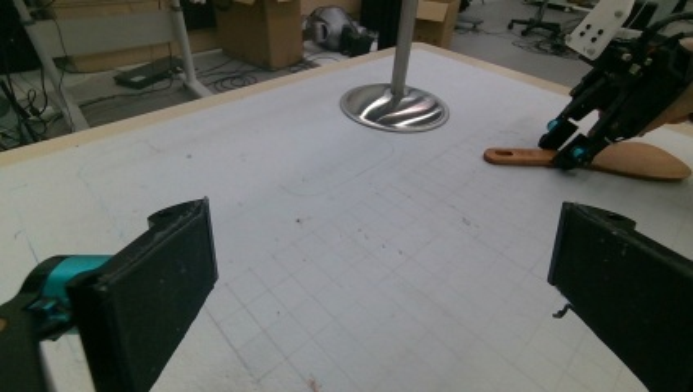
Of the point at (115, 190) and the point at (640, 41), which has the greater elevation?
The point at (640, 41)
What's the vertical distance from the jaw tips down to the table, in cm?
13.6 centimeters
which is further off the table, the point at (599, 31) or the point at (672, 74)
The point at (599, 31)
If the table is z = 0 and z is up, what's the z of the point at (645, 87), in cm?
10.0 centimeters
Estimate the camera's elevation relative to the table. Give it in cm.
21.3 centimeters
